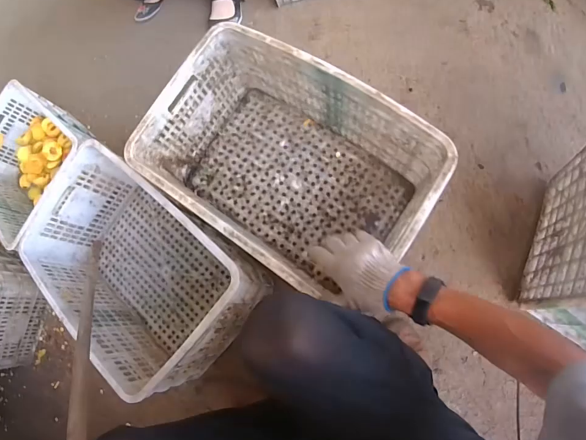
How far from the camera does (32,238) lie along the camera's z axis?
2.497ft

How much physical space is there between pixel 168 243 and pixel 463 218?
29.37 inches

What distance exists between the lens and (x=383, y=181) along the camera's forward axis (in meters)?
0.87

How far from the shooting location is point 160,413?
2.792 feet

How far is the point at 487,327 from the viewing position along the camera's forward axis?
379 millimetres

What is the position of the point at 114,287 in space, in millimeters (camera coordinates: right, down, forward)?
(-495, 185, 954)

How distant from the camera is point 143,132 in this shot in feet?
2.21

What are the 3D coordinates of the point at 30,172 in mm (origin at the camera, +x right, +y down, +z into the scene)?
(-850, -182, 1020)

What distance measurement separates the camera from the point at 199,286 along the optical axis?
2.965 ft

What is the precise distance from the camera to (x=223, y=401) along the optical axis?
82.0cm

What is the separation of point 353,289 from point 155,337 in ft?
1.95

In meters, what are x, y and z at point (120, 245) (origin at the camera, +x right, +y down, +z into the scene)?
(-0.477, 0.067, 0.969)

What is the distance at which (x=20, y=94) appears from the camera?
3.195 ft

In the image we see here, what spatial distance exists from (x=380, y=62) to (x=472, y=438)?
904 millimetres

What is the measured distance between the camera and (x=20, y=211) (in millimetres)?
940

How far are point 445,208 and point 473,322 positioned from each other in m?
0.52

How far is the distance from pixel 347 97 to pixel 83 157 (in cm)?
60.2
